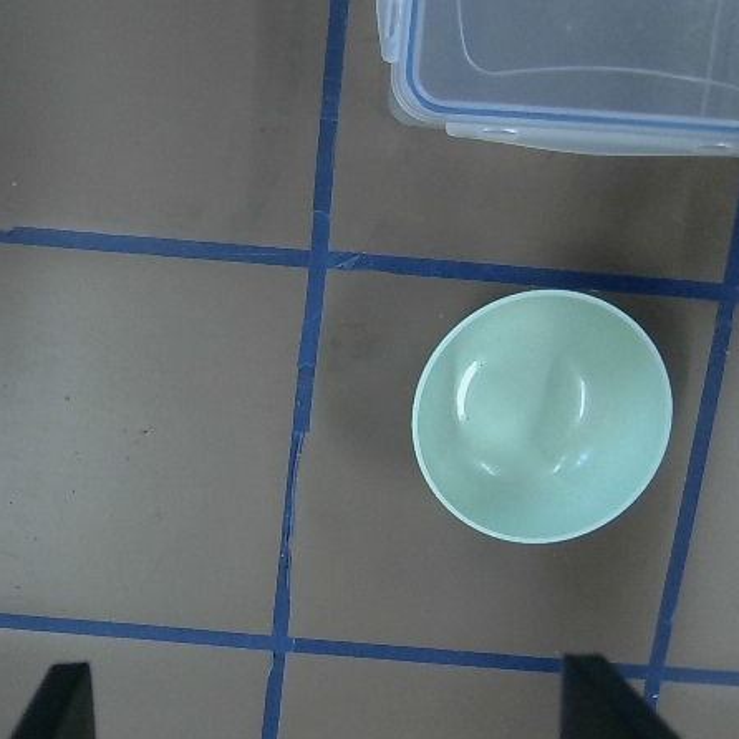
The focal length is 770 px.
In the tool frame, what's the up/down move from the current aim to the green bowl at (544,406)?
Move 2.0 cm up.
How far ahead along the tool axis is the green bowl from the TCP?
29.5 cm or so.
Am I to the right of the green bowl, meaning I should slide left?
no
